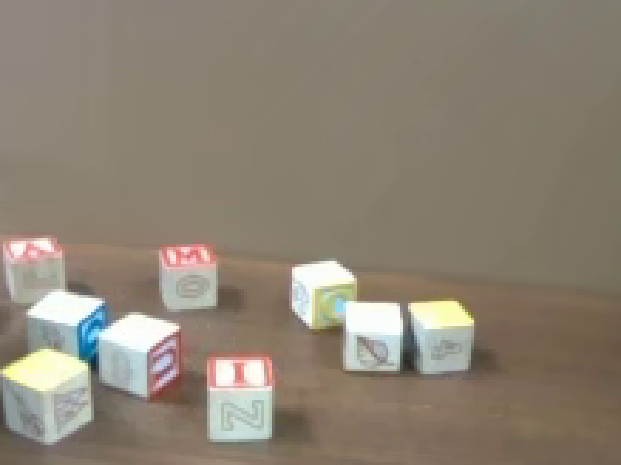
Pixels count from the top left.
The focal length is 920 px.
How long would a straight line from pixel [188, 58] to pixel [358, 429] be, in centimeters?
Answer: 28.0 centimeters
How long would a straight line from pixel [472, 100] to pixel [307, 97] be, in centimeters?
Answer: 10.7 centimeters
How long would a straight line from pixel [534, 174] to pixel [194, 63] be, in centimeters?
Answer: 23.3 centimeters
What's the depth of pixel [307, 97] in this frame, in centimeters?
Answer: 61.0 centimeters
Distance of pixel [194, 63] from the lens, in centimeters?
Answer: 61.3 centimeters
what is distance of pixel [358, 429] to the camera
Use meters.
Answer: 0.458 meters
